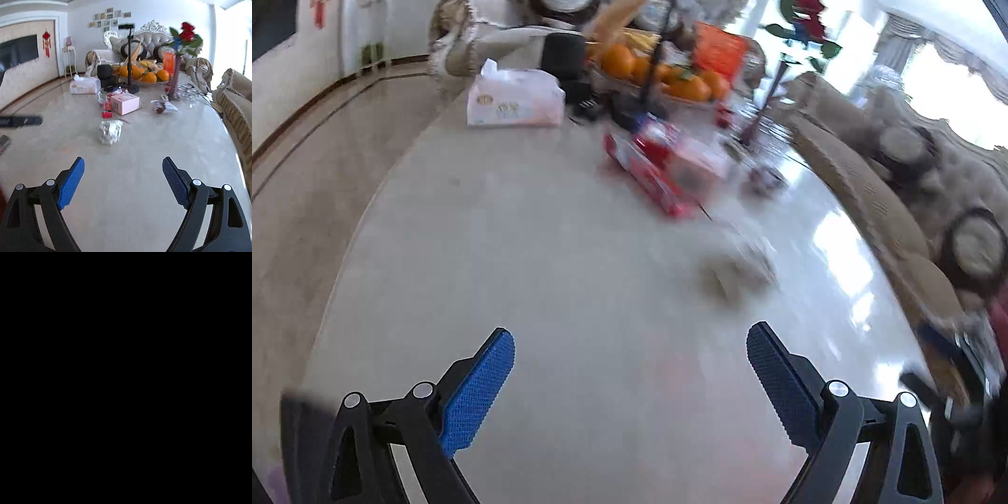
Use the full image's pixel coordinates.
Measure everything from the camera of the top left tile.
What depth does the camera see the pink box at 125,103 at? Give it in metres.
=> 0.355 m
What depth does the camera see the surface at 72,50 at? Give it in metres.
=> 2.729 m
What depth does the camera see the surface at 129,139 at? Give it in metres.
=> 0.285 m
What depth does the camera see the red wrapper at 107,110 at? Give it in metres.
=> 0.362 m
